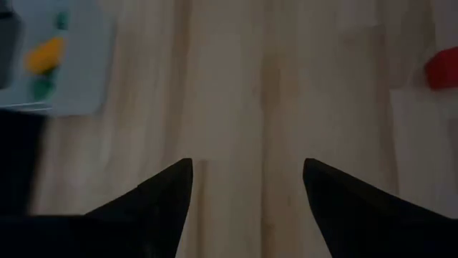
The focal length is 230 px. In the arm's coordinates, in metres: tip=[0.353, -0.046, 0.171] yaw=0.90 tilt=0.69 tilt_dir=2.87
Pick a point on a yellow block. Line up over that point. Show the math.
Yellow block: pixel (44, 57)
Spot straight below the gripper: (285, 186)
Gap right in the image ≈ -0.361 m
Gap up in the image ≈ 0.202 m
Image right, in the arm's axes = (cos(yaw), sin(yaw)) = (cos(0.90), sin(0.90)) = (0.622, 0.783)
Image up, in the arm's axes = (-sin(yaw), cos(yaw)) = (-0.783, 0.622)
Move = gap right × image right + gap up × image up = -0.361 × (0.622, 0.783) + 0.202 × (-0.783, 0.622) = (-0.383, -0.157) m
Target = tip + move = (0.353, -0.046) + (-0.383, -0.157) = (-0.030, -0.203) m
Length of the move = √((-0.383)² + (-0.157)²) = 0.414 m
Lined up before moving (within 0.02 m)? 0.414 ≥ 0.02, so no
